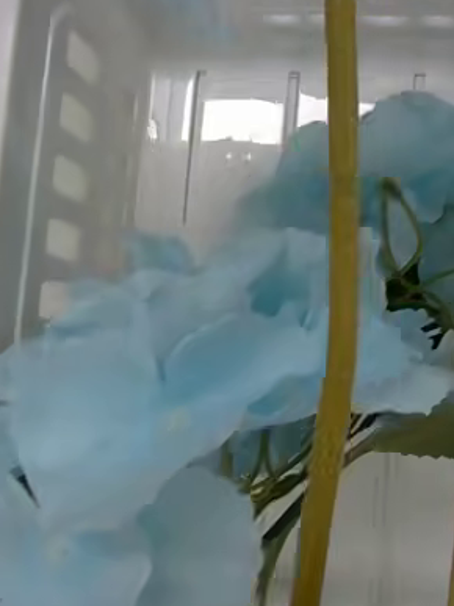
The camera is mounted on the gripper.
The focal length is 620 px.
> Next, the distance between the spot at 140,93 and the spot at 138,0.
[a] 7.3cm [b] 4.2cm
[b] 4.2cm
> Next, the distance between the spot at 208,91 and the spot at 385,578.
[a] 43.7cm [b] 25.2cm [c] 75.6cm
[b] 25.2cm
> Next, the distance between the spot at 423,201 and the spot at 406,525.
[a] 15.0cm [b] 10.6cm
[a] 15.0cm
> Distance from camera to the spot at 406,525: does it exceed 10cm?
[a] No [b] Yes
[b] Yes
